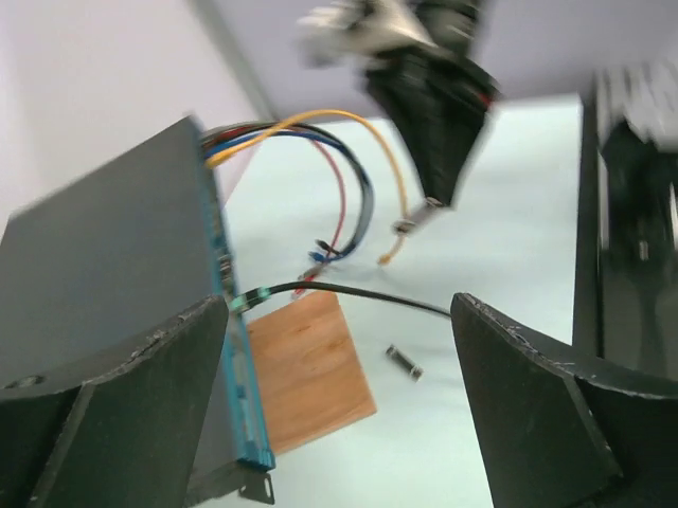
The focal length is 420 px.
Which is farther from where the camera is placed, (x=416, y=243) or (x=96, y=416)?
(x=416, y=243)

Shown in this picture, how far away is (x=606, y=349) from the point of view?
19.23 inches

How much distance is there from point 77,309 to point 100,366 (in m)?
0.363

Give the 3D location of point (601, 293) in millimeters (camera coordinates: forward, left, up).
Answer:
(528, -333, -47)

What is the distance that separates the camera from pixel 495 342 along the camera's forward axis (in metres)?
0.109

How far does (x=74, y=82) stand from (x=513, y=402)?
76.5 cm

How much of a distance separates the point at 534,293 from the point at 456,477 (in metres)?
0.259

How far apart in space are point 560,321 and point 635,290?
0.096 meters

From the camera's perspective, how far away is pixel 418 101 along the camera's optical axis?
0.294 meters

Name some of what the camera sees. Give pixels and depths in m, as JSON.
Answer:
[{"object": "switch", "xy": [106, 254], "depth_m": 0.424}, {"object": "plug", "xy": [416, 219], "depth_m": 0.346}]

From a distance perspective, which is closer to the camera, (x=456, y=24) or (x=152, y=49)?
(x=456, y=24)

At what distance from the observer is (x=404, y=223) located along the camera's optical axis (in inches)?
13.63

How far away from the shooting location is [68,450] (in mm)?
66

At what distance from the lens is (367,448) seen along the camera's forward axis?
523 mm

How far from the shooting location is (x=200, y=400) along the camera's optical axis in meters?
0.125

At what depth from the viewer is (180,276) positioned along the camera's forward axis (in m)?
0.362

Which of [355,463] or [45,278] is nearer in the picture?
[45,278]

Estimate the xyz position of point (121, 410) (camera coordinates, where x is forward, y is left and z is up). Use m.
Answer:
(0.082, 0.044, -0.030)
